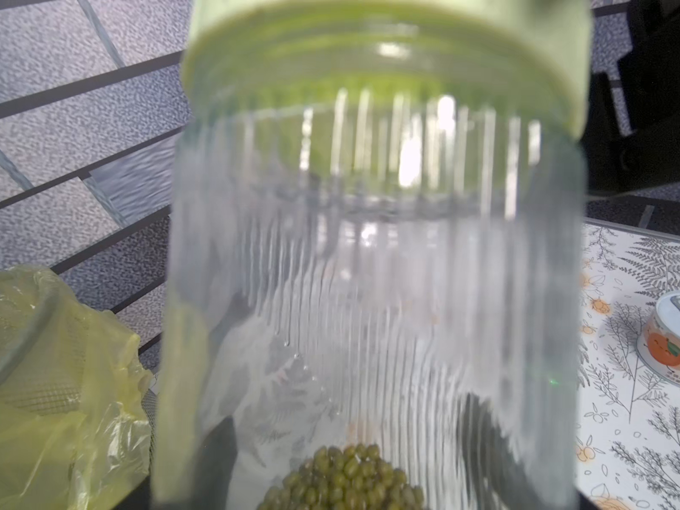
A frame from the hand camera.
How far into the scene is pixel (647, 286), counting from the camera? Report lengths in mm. It's roughly 373 mm from the lens.
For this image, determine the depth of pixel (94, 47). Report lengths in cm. Looks like 37.9 cm.
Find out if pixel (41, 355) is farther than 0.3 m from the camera no
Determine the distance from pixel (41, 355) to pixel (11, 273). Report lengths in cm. Around 12.7 cm, point to point.
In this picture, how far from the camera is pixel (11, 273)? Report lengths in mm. Its depth is about 247 mm.
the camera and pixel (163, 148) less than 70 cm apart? yes
